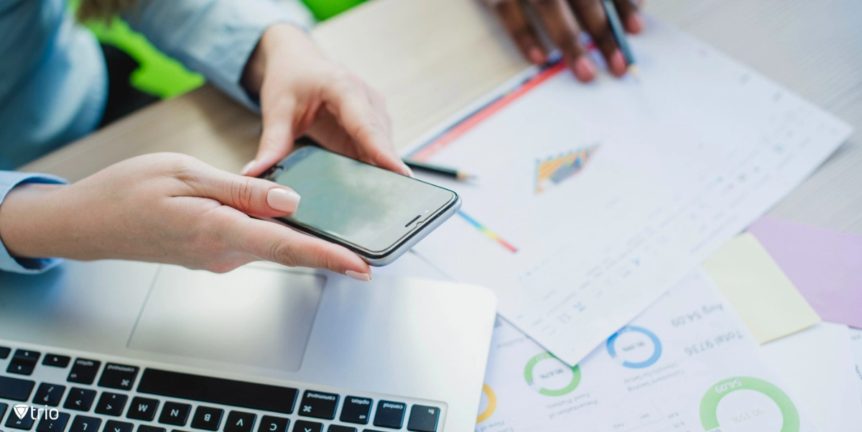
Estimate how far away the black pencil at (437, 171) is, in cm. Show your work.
Edges: (402, 159), (473, 178)
Real size across the line of sight ≈ 6.7 cm
Size in pixels = √((473 - 402)² + (178 - 159)²) = 73 px
Focal length ≈ 570 px
Distance from the camera = focal length × real size / size in pixels = 570 × 6.7 / 73 = 52.3 cm
